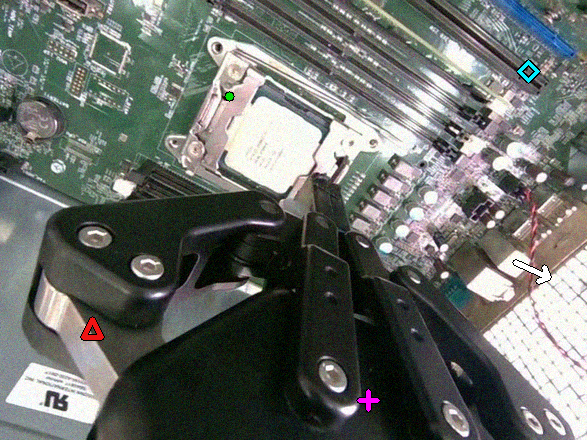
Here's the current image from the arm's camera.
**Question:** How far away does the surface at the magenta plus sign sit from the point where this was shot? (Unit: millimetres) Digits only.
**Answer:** 71

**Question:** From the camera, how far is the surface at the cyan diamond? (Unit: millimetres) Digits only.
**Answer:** 173

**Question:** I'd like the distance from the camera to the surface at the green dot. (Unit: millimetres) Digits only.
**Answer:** 180

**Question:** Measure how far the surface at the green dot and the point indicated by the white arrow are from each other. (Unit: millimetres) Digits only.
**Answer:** 197

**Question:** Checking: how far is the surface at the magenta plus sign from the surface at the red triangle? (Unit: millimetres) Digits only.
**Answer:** 55

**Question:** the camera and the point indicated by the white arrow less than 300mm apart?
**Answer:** Yes

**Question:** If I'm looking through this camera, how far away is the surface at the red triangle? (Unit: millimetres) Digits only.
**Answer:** 68

